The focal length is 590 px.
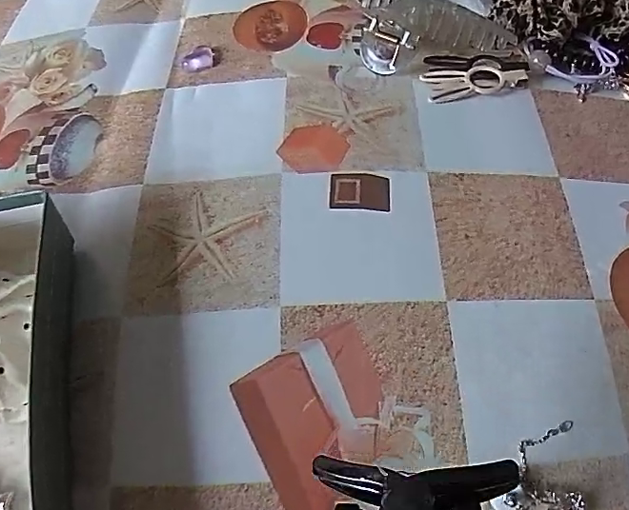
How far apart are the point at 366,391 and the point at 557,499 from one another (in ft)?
0.26

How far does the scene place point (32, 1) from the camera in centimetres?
35.7

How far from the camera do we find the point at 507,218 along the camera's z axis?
247 millimetres

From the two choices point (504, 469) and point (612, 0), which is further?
point (612, 0)

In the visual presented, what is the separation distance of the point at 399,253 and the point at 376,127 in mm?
73

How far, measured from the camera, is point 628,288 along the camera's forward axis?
22.8cm

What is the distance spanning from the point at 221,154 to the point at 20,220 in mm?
95

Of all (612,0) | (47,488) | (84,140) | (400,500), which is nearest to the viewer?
(400,500)

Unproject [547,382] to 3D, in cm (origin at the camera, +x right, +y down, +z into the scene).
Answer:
(8.8, 4.7, 20.6)

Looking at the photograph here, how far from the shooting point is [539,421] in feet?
0.65

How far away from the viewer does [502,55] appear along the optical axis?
0.987 feet

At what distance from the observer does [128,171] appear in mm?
264

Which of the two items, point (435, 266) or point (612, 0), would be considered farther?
point (612, 0)

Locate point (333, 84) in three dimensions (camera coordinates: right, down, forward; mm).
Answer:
(7, -88, 293)

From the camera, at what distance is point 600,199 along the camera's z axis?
10.03 inches

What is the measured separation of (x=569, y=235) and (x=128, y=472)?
20.5 centimetres

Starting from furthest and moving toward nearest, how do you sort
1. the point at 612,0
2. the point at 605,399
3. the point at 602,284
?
the point at 612,0 → the point at 602,284 → the point at 605,399

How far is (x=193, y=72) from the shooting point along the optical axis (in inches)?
11.87

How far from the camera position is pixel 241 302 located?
0.23 m

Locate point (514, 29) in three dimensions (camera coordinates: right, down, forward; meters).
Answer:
(0.103, -0.129, 0.296)

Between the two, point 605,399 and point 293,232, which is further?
point 293,232

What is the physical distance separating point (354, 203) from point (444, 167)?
0.154ft

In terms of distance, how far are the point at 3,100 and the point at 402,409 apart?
0.906 ft
